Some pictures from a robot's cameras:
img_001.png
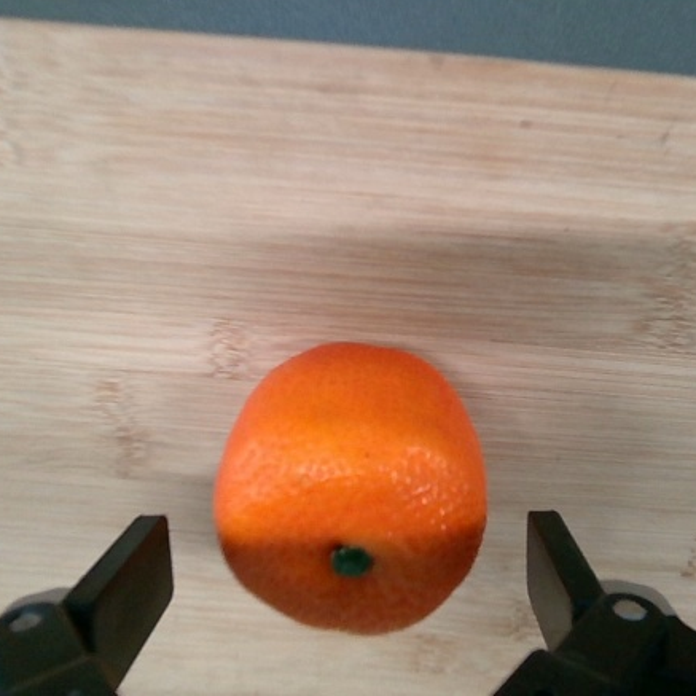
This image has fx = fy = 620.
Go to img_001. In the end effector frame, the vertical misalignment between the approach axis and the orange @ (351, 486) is 3.0 cm up.
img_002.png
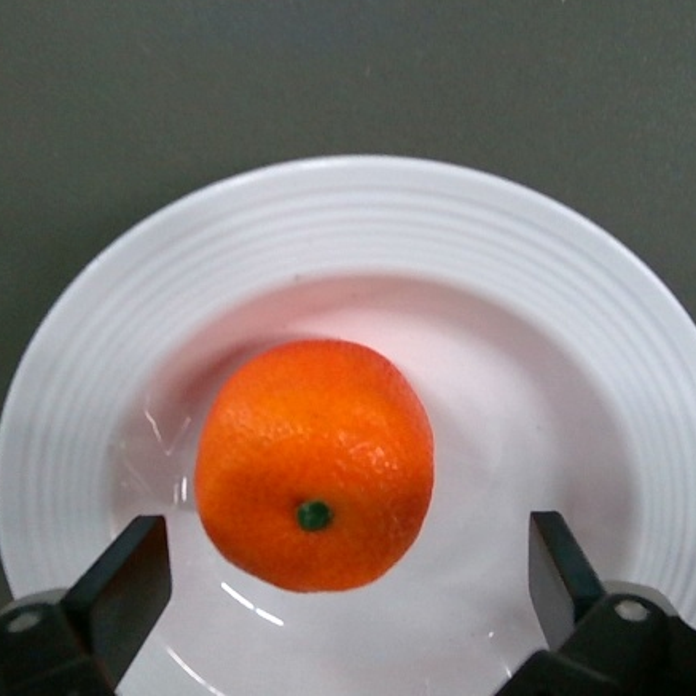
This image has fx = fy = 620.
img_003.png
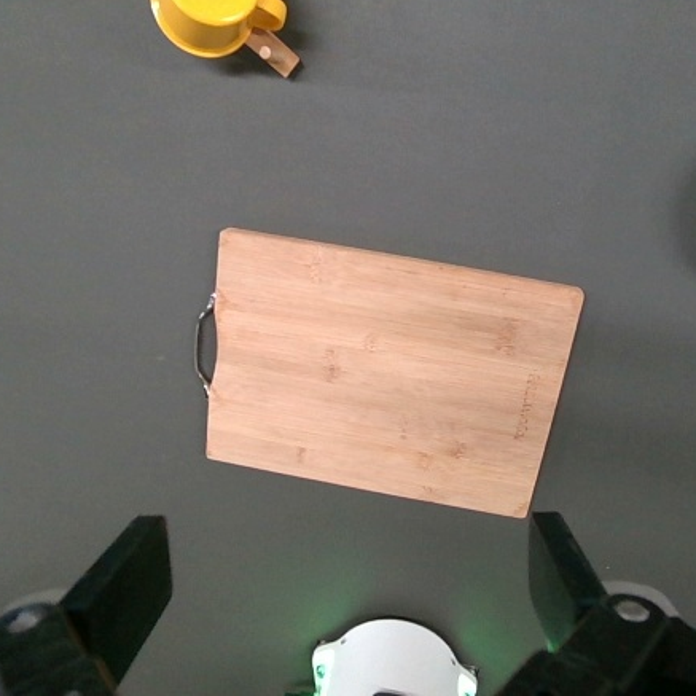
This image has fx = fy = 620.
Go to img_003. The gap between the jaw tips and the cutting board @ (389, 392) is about 42.4 cm.
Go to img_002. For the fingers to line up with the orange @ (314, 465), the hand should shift 0.7 cm left.
